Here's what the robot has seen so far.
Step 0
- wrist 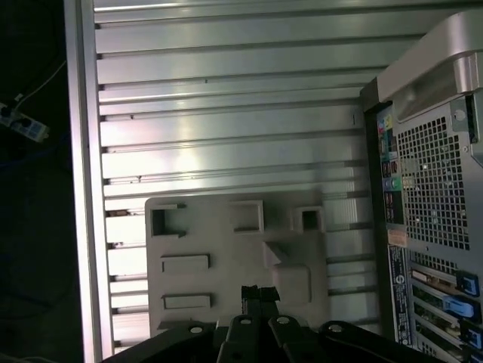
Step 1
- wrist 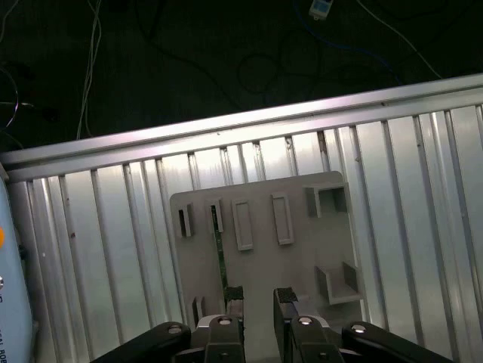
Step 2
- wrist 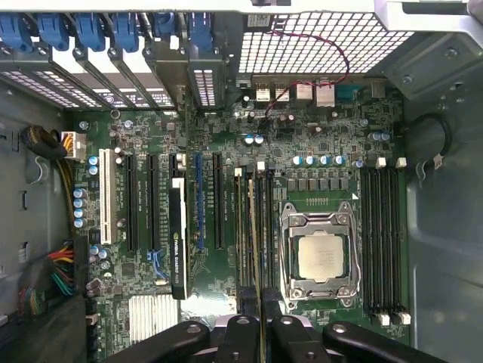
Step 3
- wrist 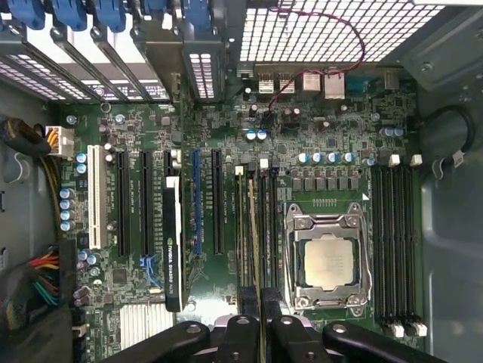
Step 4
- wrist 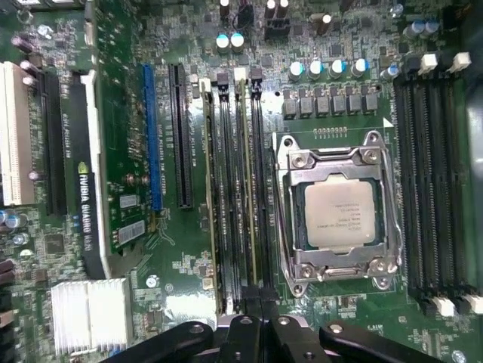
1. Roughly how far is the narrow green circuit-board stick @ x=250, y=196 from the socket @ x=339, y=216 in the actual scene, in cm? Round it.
6 centimeters
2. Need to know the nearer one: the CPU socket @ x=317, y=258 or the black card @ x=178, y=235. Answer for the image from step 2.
the black card
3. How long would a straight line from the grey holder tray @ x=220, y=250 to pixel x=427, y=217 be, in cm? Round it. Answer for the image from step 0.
22 centimeters
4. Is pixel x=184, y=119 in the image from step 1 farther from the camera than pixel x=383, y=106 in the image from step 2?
yes
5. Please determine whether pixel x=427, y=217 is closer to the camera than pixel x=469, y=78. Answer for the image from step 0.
no
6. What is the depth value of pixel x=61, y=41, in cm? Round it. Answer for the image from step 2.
17 centimeters
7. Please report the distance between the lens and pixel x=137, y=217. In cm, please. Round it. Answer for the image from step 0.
37 centimeters
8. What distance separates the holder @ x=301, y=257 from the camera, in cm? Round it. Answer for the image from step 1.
35 centimeters
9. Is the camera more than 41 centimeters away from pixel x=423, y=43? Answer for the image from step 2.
no
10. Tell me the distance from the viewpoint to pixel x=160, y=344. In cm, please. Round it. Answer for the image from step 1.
9 centimeters
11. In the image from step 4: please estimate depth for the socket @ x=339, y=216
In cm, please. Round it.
19 centimeters
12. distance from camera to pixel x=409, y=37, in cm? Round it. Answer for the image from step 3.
19 centimeters
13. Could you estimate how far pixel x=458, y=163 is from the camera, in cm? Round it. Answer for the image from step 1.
36 centimeters
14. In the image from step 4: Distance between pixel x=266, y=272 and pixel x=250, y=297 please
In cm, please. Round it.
4 centimeters
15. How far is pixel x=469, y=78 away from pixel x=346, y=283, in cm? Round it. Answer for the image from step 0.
26 centimeters
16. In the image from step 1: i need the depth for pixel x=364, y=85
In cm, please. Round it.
118 centimeters
